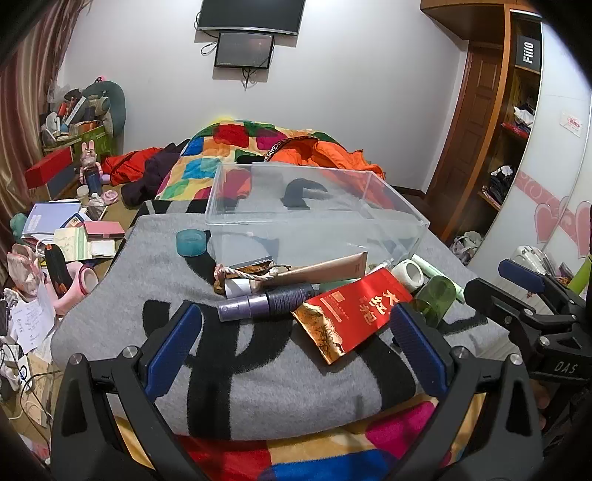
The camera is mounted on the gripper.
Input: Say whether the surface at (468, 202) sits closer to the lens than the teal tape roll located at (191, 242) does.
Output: No.
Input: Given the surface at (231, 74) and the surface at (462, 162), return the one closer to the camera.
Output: The surface at (231, 74).
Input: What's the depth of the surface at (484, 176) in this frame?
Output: 1.07 m.
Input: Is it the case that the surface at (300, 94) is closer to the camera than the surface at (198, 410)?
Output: No.
